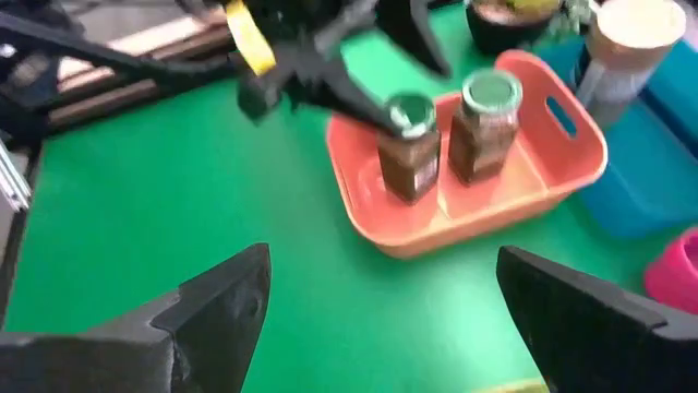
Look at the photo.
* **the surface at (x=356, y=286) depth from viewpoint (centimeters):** 33.1
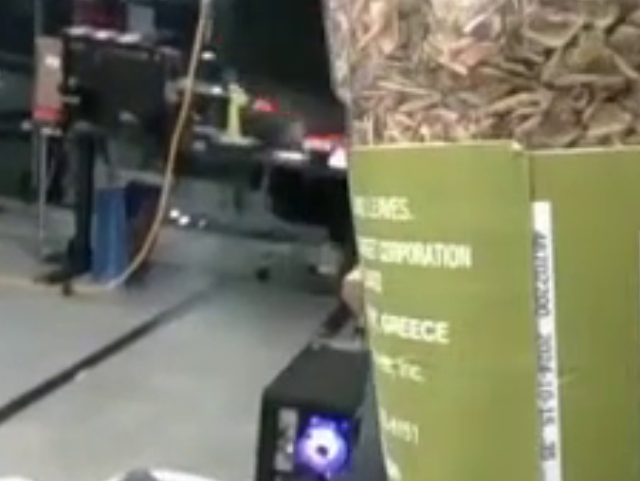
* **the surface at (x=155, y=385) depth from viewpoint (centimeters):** 338.2
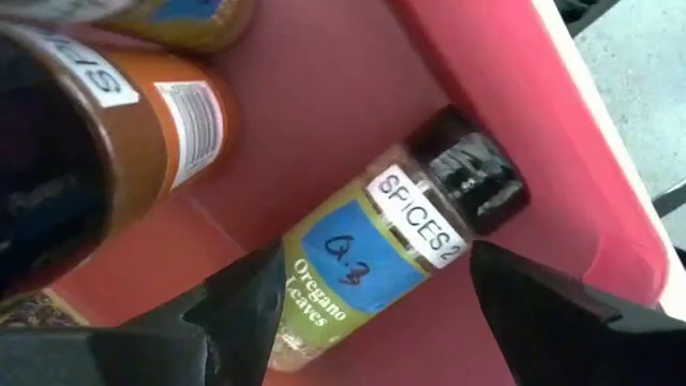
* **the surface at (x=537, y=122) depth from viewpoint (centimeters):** 8.6
